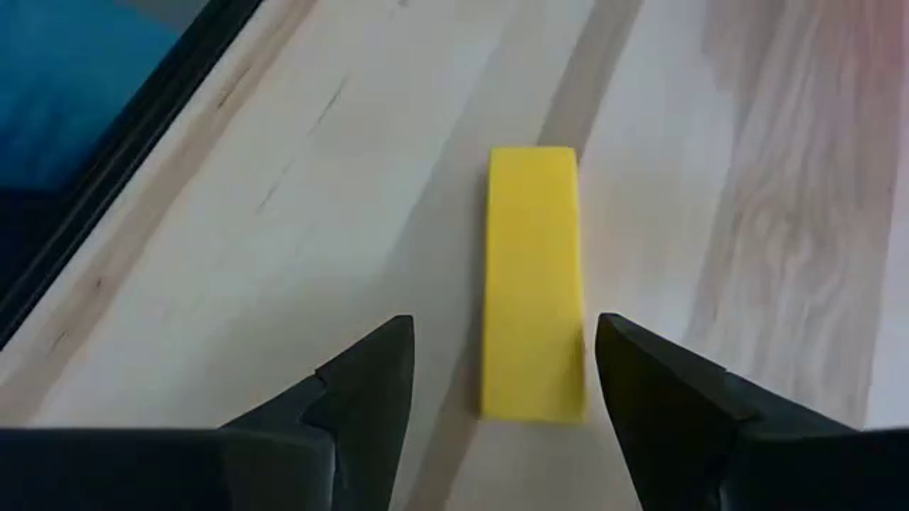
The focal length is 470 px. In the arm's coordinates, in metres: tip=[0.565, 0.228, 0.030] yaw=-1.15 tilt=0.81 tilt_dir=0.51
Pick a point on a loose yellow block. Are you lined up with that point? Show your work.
Loose yellow block: pixel (533, 281)
Going straight down, the gripper lands at: (504, 340)
Offset right in the image: about 0.008 m
Offset up in the image: about 0.015 m
Image right, in the arm's axes = (cos(yaw), sin(yaw)) = (cos(-1.15), sin(-1.15)) = (0.408, -0.913)
Image up, in the arm's axes = (-sin(yaw), cos(yaw)) = (0.913, 0.408)
Move = offset right * image right + offset up * image up = 0.008 * (0.408, -0.913) + 0.015 * (0.913, 0.408) = (0.017, -0.001) m
Goal = tip + move = (0.565, 0.228) + (0.017, -0.001) = (0.582, 0.227) m
Length of the move = sqrt(0.017^2 + (-0.001)^2) = 0.017 m
Lined up (within 0.02 m)? 0.017 < 0.02, so yes
